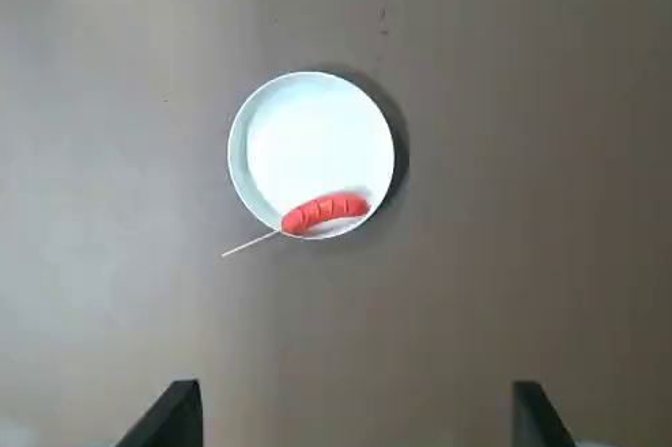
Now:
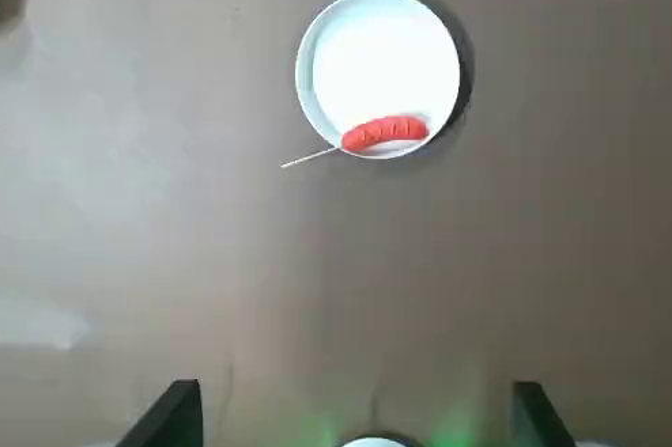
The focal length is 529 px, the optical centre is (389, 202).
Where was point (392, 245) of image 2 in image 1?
[345, 324]
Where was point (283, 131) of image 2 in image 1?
[223, 218]
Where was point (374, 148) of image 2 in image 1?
[315, 228]
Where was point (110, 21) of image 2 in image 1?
[40, 122]
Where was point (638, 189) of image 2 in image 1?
[589, 246]
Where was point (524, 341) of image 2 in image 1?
[493, 412]
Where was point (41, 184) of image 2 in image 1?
out of view
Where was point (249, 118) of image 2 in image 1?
[187, 208]
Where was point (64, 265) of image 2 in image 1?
[8, 374]
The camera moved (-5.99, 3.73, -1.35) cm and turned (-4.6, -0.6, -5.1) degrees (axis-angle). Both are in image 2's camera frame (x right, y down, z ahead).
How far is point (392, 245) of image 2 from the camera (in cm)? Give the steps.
Same point in image 1: (345, 324)
Lens distortion: small
With the camera's turn undone = (345, 324) rotated by (4.6, 0.6, 5.1) degrees = (343, 276)
Parallax in x = 343 - 392 = -49 px
Pixels from centre = 343 - 389 = -46 px
Depth = (focal length * move right - pixels from centre * move ahead) / parallax = (529 * (-5.99) - (-46) * (-1.35)) / (-49) = (-3168.71 - 62.1) / (-49) = -3230.81 / (-49) = 65.9 cm
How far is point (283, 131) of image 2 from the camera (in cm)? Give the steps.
Same point in image 1: (223, 218)
Lens distortion: small
With the camera's turn undone = (223, 218) rotated by (4.6, 0.6, 5.1) degrees = (230, 161)
Parallax in x = 230 - 283 = -53 px
Pixels from centre = 230 - 389 = -159 px
Depth = (focal length * move right - pixels from centre * move ahead) / parallax = (529 * (-5.99) - (-159) * (-1.35)) / (-53) = (-3168.71 - 214.65) / (-53) = -3383.36 / (-53) = 63.8 cm
